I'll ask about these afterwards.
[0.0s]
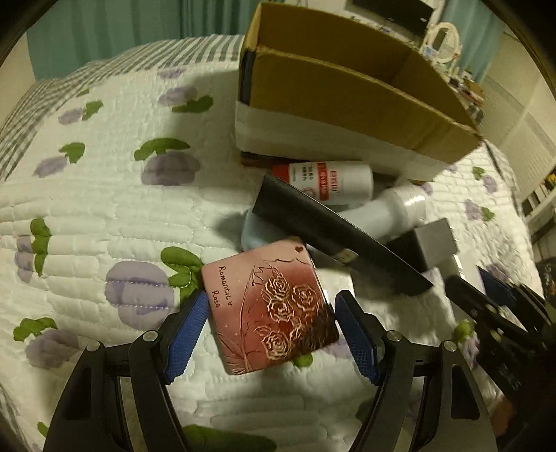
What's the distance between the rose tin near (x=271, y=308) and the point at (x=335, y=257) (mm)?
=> Approximately 55 millimetres.
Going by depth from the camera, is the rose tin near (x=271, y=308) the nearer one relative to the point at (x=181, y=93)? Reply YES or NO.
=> YES
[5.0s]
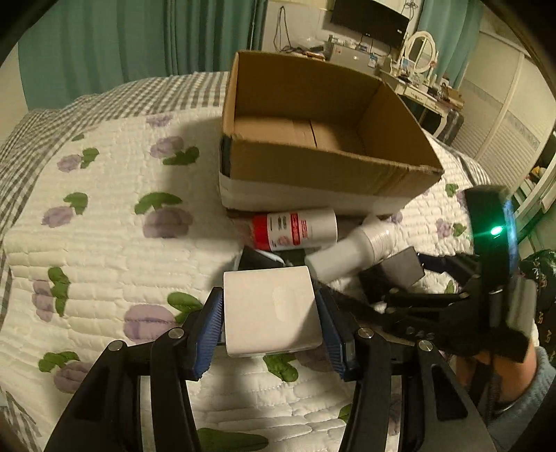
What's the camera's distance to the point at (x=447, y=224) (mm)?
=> Depth: 258 millimetres.
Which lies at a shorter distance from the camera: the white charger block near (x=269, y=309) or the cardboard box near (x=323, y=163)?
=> Should be the white charger block.
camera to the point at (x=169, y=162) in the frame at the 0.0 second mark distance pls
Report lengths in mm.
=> Its depth is about 159 millimetres.
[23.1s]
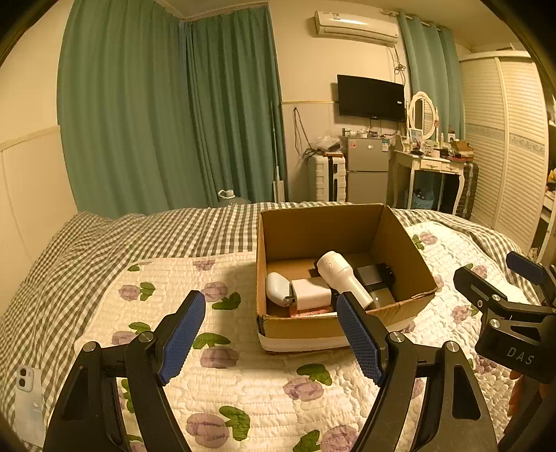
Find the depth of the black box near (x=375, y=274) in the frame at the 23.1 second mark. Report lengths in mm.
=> I'd estimate 299 millimetres.
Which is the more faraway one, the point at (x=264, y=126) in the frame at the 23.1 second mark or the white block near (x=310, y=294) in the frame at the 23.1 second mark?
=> The farther one is the point at (x=264, y=126) in the frame at the 23.1 second mark.
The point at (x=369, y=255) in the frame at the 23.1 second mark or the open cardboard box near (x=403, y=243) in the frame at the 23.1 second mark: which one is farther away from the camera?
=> The point at (x=369, y=255) in the frame at the 23.1 second mark, I'd say.
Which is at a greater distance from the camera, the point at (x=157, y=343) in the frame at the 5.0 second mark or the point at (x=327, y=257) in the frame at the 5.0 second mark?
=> The point at (x=327, y=257) in the frame at the 5.0 second mark, by depth.
